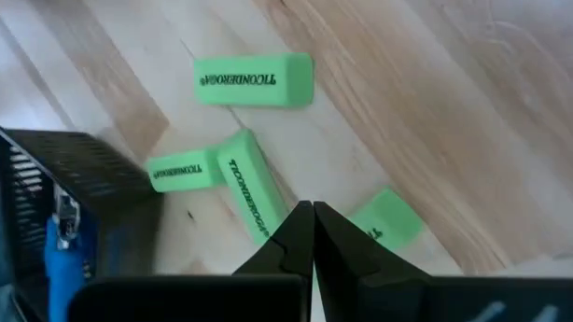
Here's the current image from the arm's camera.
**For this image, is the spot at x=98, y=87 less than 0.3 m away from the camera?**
Yes

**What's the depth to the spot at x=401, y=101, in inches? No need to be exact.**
4 in

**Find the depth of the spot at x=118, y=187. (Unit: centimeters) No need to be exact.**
18 cm

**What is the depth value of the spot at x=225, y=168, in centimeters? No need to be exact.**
15 cm

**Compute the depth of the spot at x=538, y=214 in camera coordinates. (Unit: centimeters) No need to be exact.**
10 cm

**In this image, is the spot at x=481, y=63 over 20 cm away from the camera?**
No

